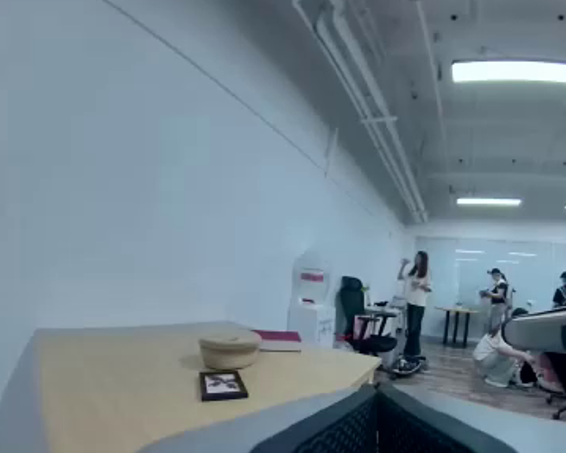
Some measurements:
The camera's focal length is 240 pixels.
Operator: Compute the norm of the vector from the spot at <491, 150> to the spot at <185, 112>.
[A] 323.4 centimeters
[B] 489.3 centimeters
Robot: B
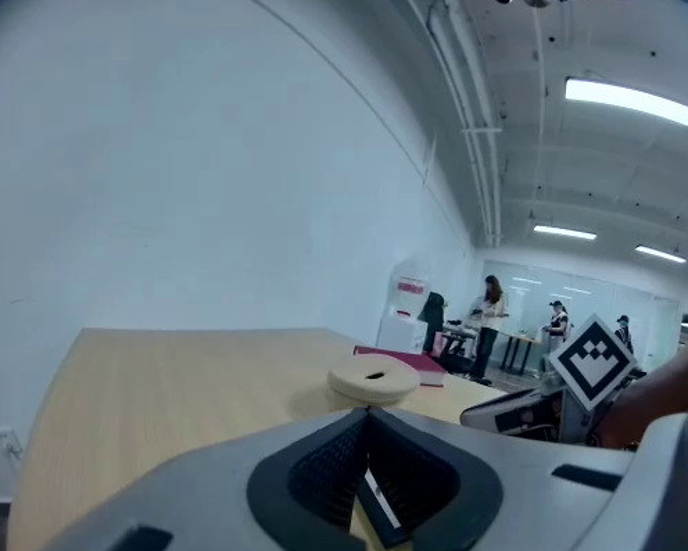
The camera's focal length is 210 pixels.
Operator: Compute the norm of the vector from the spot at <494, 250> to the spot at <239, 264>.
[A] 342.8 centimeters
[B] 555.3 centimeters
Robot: B
